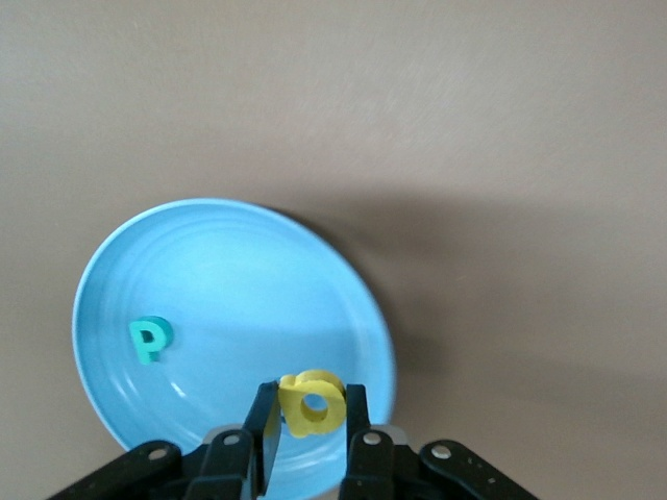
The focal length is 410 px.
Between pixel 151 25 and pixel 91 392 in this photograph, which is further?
pixel 91 392

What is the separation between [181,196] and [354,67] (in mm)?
125

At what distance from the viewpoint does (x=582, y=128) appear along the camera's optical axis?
0.663ft

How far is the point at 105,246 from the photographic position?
0.228 meters

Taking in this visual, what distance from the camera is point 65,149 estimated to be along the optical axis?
0.813ft

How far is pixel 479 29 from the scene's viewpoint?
0.653 ft

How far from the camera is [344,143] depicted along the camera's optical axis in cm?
22.1

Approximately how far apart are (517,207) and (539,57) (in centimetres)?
7.4

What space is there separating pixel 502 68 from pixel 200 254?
7.68 inches

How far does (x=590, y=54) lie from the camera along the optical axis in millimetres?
194

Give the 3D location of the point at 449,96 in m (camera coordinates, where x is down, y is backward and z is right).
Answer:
(-0.082, -0.208, 0.058)

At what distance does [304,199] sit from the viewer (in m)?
0.232

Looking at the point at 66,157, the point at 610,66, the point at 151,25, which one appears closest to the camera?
the point at 610,66

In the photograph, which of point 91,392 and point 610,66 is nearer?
point 610,66

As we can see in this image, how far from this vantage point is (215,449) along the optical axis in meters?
0.112

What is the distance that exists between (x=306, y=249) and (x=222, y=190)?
0.064m

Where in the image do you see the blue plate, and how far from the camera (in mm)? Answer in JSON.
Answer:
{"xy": [229, 282], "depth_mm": 247}

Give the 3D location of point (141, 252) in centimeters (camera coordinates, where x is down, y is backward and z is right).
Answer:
(-0.1, -24.1, -11.7)
